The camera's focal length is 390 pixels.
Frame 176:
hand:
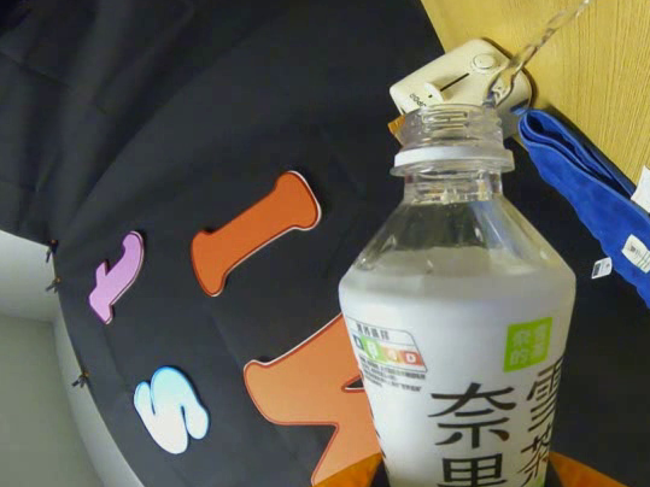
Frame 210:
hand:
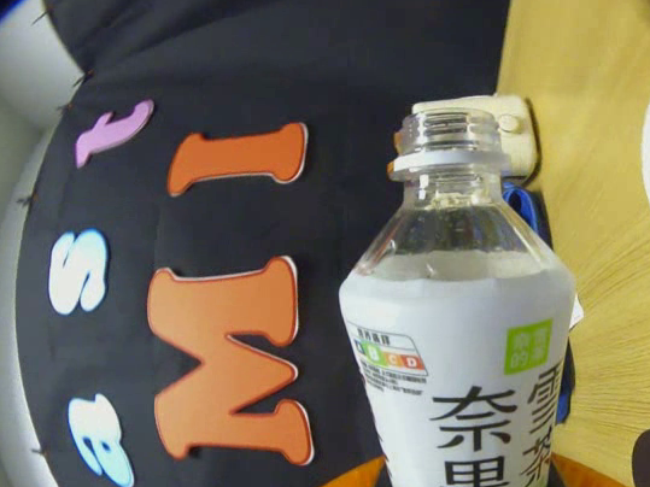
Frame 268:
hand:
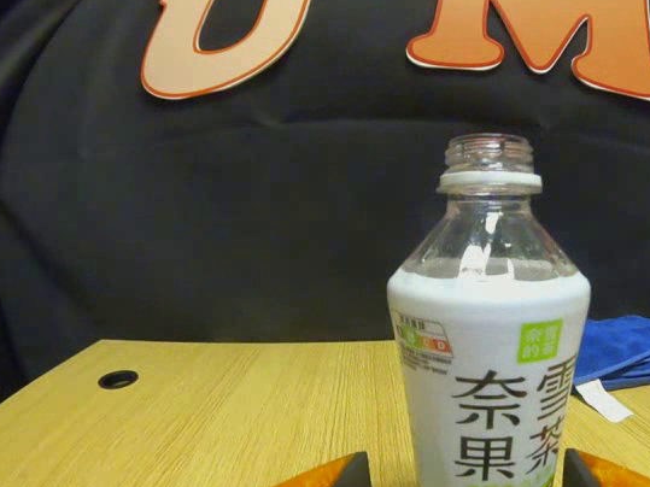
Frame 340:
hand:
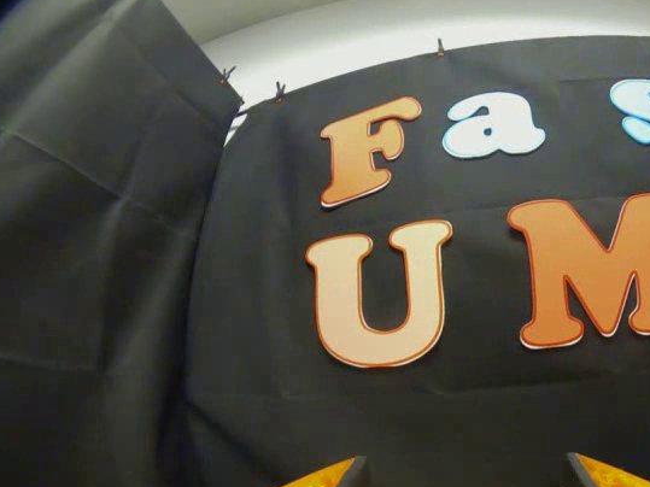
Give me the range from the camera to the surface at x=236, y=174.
Its depth is about 1.066 metres.
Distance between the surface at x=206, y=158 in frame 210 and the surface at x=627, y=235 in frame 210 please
My estimate is 0.740 metres.
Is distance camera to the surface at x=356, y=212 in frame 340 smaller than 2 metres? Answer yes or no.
yes
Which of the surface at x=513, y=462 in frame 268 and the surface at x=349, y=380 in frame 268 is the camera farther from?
The surface at x=349, y=380 in frame 268 is further away.
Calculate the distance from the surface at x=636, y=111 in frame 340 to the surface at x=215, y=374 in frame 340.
Around 1.183 metres.
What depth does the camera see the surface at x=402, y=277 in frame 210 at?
It's about 0.080 metres away.
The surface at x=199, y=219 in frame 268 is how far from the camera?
The depth is 0.493 metres.
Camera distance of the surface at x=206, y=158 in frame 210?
Around 0.761 metres.
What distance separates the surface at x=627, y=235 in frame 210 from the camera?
Looks like 0.239 metres.
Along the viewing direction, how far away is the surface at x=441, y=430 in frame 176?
I'd say 0.073 metres.
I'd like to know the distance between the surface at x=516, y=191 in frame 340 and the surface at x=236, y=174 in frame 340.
Straight line: 0.739 metres.
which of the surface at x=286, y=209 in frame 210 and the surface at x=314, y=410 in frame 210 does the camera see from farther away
Looks like the surface at x=286, y=209 in frame 210.
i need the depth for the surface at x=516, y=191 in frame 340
0.686 metres or so.
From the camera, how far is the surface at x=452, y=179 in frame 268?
It's 0.103 metres away.
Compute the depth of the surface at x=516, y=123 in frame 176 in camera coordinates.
0.456 metres or so.
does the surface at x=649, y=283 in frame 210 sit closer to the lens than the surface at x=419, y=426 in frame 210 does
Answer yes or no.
no
